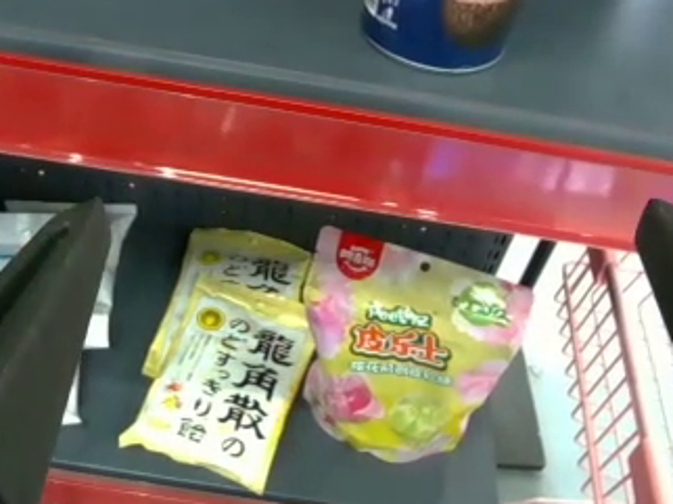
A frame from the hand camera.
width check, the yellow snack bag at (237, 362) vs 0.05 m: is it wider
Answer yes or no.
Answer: Yes.
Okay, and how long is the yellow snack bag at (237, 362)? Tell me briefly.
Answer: Roughly 0.175 m at its longest.
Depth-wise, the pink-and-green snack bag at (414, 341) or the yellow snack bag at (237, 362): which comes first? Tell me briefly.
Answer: The pink-and-green snack bag, by the look of it.
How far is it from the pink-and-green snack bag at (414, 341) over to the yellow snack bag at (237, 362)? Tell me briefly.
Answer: About 0.180 m, straight-line.
